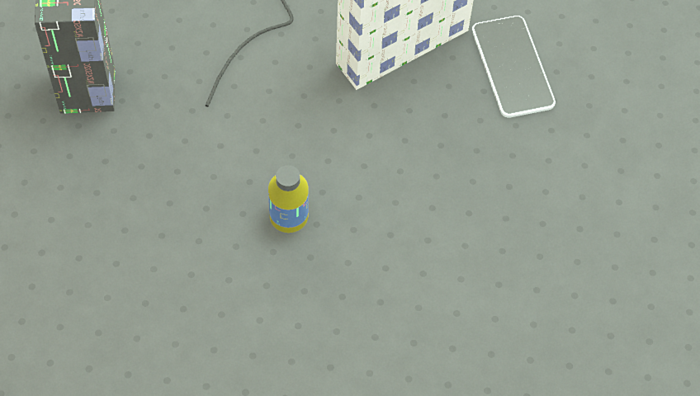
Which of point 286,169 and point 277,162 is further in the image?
point 277,162

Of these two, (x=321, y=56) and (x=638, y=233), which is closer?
(x=638, y=233)

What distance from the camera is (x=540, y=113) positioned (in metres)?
1.912

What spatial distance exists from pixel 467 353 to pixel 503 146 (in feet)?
1.011

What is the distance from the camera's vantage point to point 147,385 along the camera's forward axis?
170.3cm

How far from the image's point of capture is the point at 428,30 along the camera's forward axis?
1.907 m

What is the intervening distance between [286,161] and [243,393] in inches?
13.13

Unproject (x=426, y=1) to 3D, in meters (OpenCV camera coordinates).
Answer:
(0.101, -0.260, 1.842)

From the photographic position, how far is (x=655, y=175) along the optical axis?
1.868 metres

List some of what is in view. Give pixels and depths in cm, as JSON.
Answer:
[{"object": "bottle", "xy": [288, 200], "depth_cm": 174.3}, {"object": "phone", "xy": [513, 67], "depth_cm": 193.8}]

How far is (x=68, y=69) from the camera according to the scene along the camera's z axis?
180.2 centimetres

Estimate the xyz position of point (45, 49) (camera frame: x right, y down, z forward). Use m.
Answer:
(-0.384, -0.187, 1.761)

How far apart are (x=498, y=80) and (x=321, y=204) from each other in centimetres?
31.0

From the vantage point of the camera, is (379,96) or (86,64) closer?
(86,64)

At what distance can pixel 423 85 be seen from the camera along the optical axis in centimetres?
192.9

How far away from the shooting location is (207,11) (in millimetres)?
1981

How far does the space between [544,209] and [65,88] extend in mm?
650

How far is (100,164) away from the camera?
1853mm
